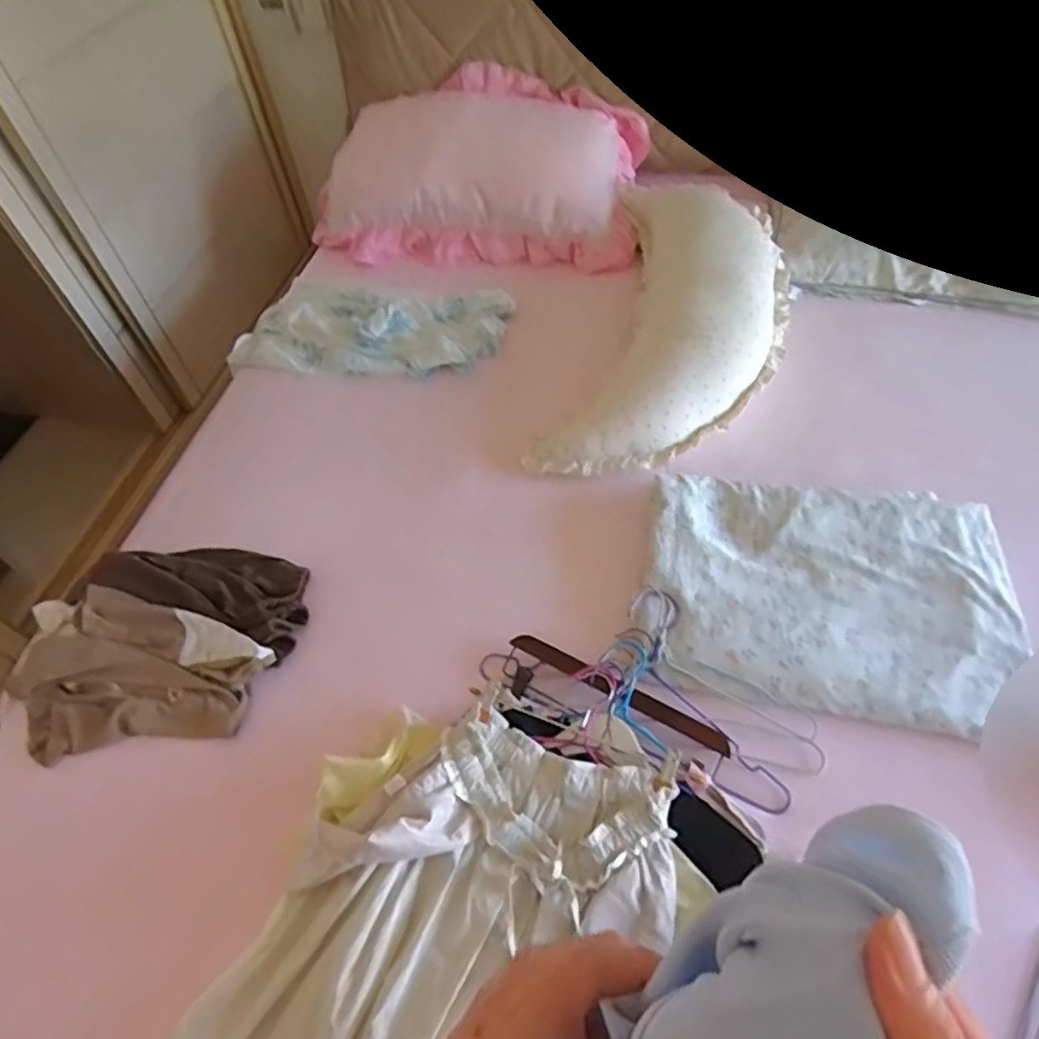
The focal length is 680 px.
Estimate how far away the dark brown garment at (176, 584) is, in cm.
104.8
